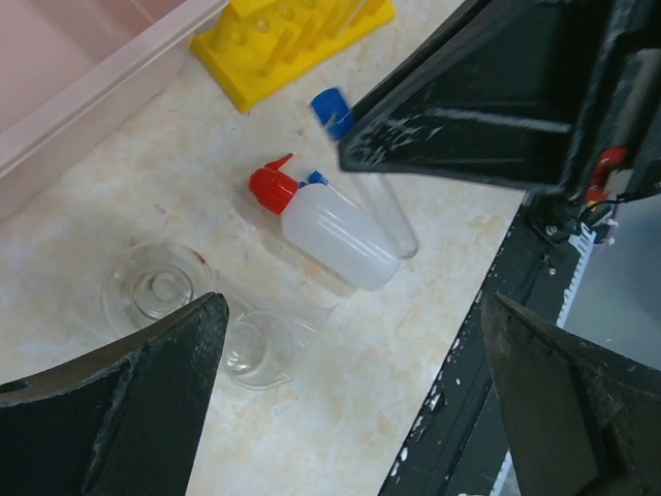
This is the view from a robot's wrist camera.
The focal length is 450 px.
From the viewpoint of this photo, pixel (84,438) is 7.3 cm away.
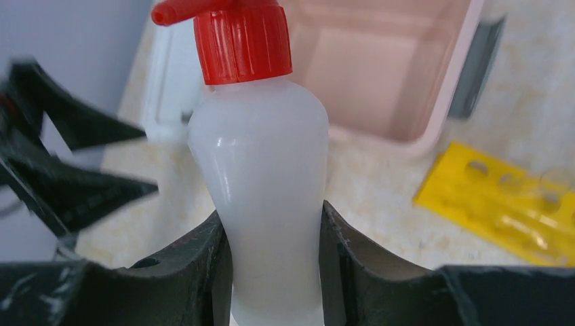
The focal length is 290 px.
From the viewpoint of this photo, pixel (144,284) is 4.3 cm away.
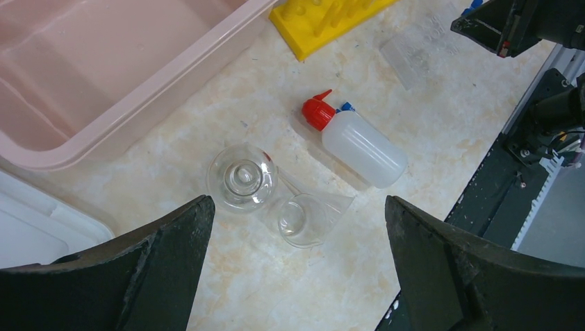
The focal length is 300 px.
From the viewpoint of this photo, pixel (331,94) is 42.4 cm away.
